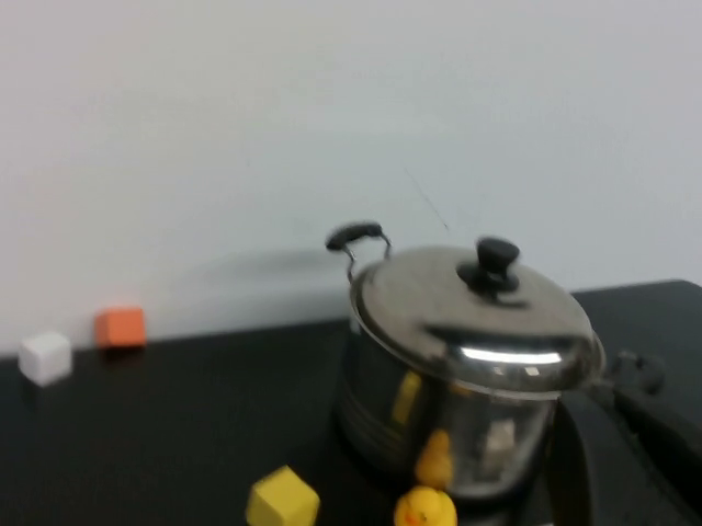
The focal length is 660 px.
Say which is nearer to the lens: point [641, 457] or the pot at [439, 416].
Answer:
Point [641, 457]
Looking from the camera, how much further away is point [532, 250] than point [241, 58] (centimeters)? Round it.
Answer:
Approx. 30 centimeters
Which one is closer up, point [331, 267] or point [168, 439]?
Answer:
Point [168, 439]
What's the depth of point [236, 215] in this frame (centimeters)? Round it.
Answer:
Approx. 69 centimeters
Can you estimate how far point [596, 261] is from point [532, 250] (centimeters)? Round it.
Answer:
Approx. 14 centimeters
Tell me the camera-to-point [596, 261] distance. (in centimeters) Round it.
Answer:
Approx. 100 centimeters
